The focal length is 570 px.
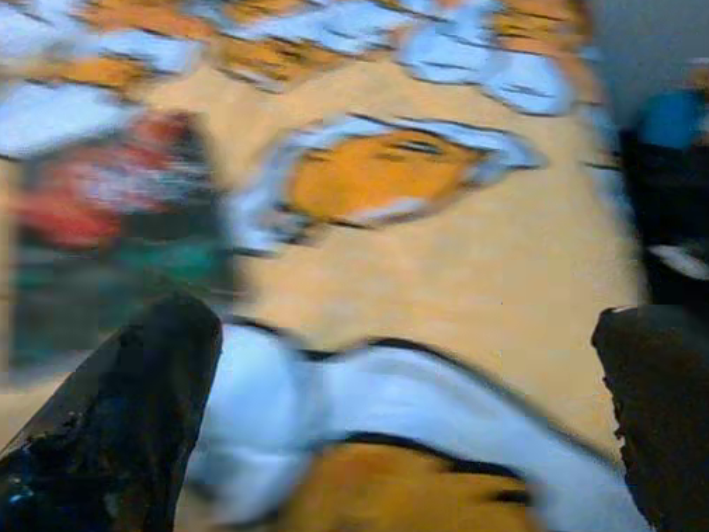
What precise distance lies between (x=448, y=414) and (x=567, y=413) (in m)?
0.060

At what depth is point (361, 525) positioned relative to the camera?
0.270 m

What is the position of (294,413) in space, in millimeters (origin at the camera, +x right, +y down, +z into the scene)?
(-29, 72, 275)

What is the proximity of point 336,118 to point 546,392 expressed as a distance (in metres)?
0.273

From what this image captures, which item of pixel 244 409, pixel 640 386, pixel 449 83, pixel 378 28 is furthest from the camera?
pixel 378 28

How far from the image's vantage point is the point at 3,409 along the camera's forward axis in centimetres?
29.1

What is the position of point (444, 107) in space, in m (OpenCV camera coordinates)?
(0.073, -0.129, 0.469)

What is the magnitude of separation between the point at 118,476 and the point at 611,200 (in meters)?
0.426

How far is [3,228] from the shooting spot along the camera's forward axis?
0.368m

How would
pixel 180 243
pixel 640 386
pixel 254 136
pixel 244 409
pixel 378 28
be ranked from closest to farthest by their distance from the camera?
1. pixel 640 386
2. pixel 244 409
3. pixel 180 243
4. pixel 254 136
5. pixel 378 28

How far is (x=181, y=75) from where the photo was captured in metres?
0.519

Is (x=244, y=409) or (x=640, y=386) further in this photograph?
(x=244, y=409)

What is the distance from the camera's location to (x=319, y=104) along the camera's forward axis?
1.561 feet

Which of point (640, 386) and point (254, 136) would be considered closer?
point (640, 386)

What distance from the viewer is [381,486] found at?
0.267m

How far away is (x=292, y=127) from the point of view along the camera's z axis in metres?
0.446

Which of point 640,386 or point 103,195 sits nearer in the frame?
point 640,386

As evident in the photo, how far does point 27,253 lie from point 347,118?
0.803ft

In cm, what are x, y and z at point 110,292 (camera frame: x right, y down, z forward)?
(-13.8, 1.5, 32.4)

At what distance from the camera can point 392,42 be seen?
580 millimetres

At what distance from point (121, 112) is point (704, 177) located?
0.967 meters

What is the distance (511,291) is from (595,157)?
0.666ft

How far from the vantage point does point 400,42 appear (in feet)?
1.902
